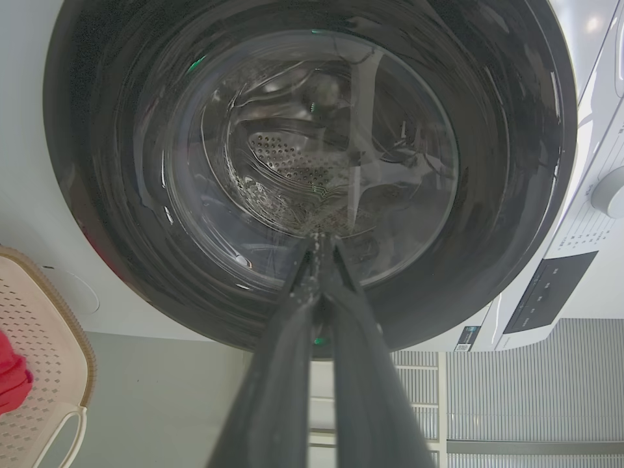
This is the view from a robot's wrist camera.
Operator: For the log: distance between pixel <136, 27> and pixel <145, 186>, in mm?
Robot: Roughly 156 millimetres.
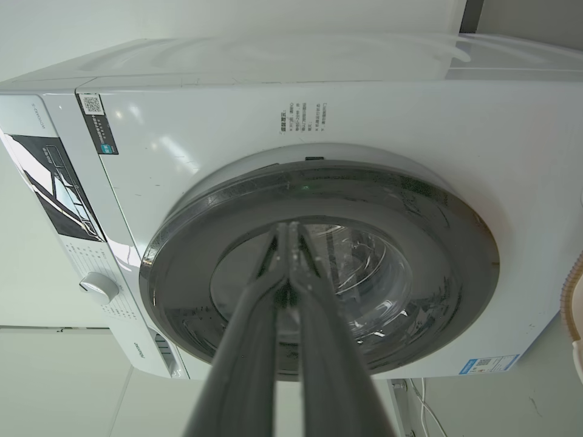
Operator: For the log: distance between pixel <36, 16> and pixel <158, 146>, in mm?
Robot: Roughly 864 millimetres.
